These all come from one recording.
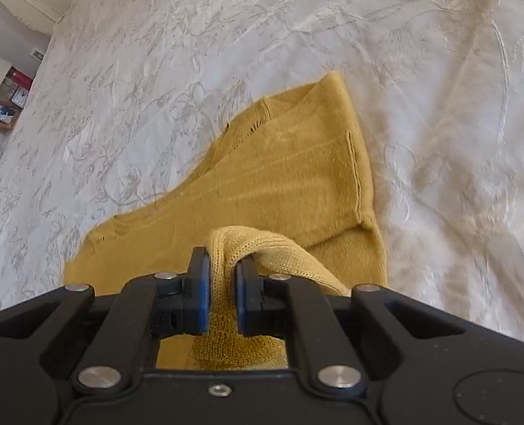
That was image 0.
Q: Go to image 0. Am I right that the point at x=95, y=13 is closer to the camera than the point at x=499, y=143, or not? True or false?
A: false
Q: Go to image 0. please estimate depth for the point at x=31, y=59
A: 1802 mm
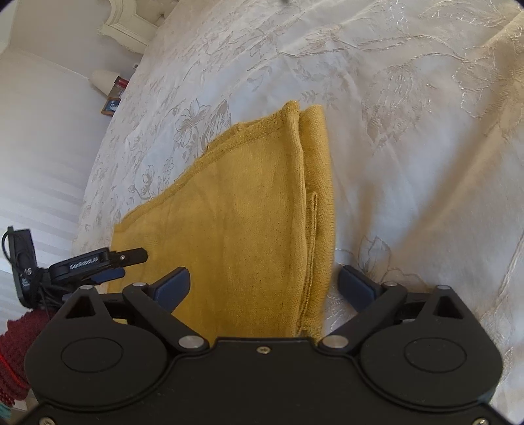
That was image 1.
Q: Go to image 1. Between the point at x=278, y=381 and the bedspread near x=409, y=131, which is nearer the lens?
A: the point at x=278, y=381
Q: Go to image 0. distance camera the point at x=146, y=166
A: 500 mm
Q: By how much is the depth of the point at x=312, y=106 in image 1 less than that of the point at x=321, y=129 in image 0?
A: 161 mm
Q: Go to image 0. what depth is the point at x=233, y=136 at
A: 401 mm
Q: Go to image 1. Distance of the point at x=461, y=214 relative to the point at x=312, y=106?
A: 129 mm
